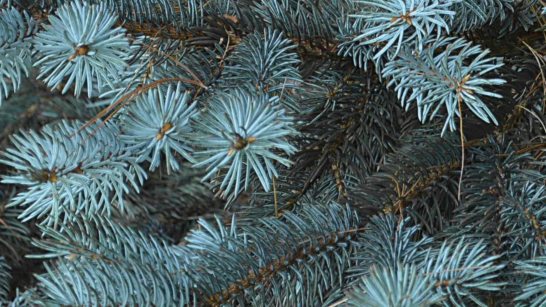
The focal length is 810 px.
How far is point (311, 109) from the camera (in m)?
0.459
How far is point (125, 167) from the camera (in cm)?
38.6
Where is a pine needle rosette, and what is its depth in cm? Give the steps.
Location: (243, 140)
Opposite edges: (207, 179), (276, 98)
Apparent span = sqrt((276 - 207)^2 + (179 - 98)^2) = 106 px
True span: about 4.6 cm
Depth = focal length * true span / apparent span = 810 * 4.6 / 106 = 35.2 cm
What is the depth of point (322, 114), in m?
0.460
